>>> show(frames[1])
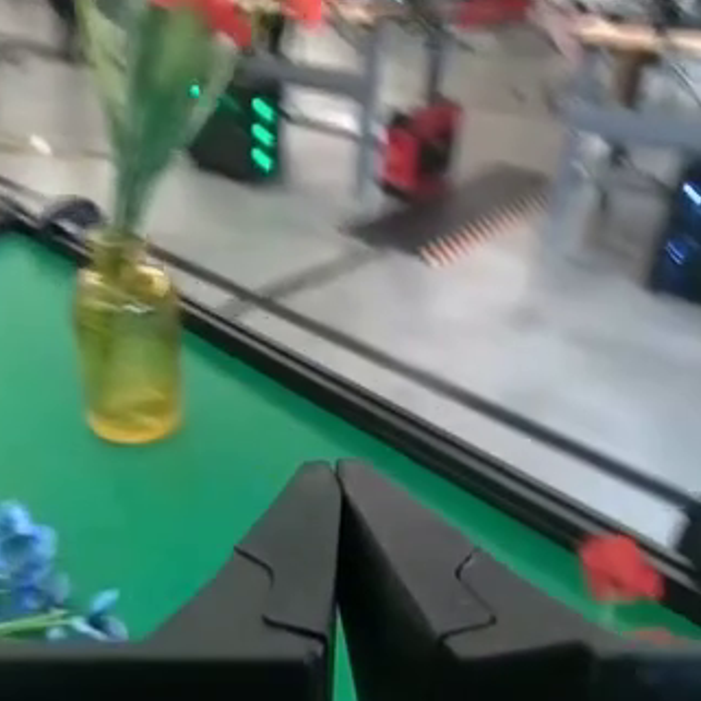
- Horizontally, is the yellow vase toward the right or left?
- Left.
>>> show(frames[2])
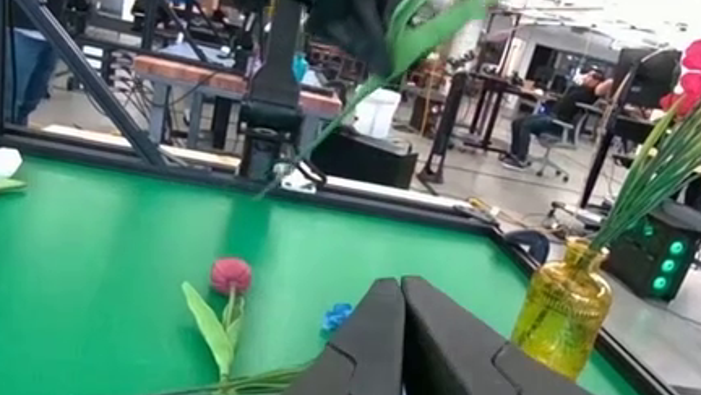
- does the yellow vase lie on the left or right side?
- Right.
